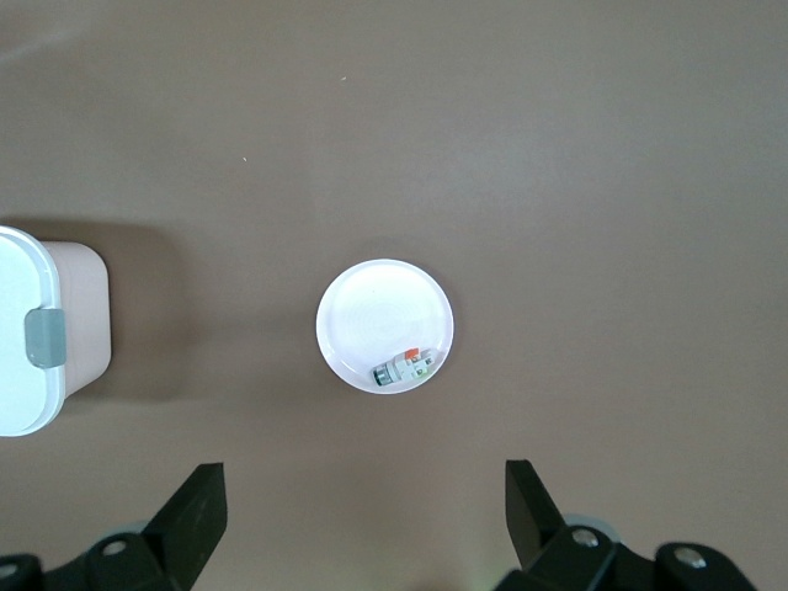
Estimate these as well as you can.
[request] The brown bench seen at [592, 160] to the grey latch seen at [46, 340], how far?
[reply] I'd say 26.9 inches.
